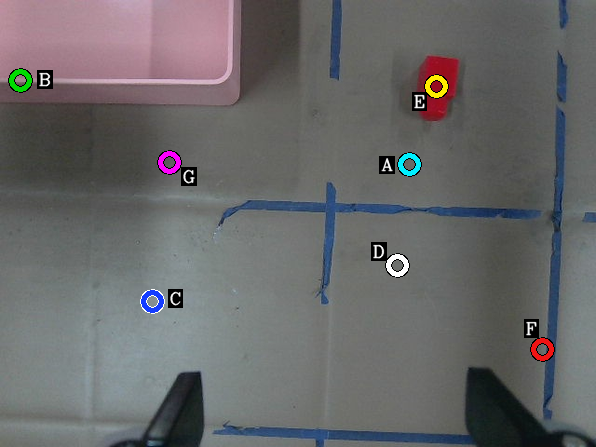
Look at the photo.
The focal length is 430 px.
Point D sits 45.6 centimeters from the camera.
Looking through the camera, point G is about 45.7 centimeters away.
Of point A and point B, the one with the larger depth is point A.
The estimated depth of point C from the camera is 46.0 centimeters.
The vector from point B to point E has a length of 36.6 centimeters.
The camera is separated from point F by 45.6 centimeters.
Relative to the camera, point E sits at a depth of 42.1 centimeters.
